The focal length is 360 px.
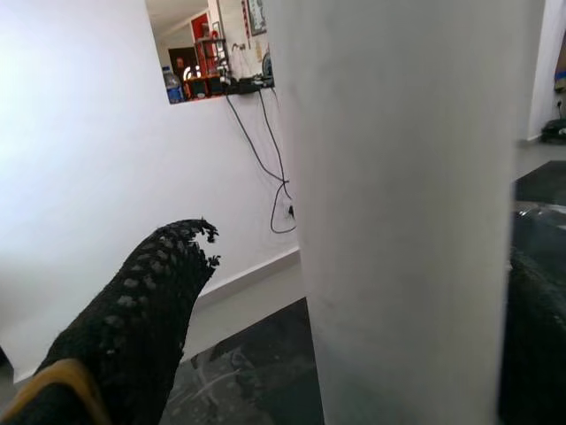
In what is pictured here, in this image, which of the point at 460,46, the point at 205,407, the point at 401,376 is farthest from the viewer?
the point at 205,407

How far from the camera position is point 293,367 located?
290mm

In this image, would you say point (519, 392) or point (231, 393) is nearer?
point (519, 392)

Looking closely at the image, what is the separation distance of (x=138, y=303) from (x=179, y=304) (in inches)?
0.46

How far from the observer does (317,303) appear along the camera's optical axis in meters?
0.06

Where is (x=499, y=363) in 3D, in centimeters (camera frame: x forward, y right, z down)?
(6.4, 3.8, 2.8)

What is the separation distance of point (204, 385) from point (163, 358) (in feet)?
0.82

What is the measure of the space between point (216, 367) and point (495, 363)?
0.28 m

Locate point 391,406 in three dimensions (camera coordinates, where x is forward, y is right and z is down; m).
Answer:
(0.061, 0.018, 0.035)

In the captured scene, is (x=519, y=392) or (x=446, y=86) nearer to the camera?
(x=446, y=86)

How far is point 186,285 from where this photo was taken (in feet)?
0.26

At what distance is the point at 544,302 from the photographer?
6.4cm

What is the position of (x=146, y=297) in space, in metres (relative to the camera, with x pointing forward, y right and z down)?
(0.068, -0.027, 0.018)

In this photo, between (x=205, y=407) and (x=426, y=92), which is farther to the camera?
(x=205, y=407)

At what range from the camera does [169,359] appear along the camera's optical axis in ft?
0.23

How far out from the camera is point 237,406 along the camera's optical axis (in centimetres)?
26.3

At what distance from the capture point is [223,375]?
0.29 metres

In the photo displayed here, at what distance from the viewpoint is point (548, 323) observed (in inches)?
2.46

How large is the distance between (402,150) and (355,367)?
39mm

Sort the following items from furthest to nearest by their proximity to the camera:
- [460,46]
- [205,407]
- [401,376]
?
[205,407] → [401,376] → [460,46]

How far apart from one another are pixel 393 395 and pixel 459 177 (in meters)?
0.04

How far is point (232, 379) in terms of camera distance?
28.7 cm
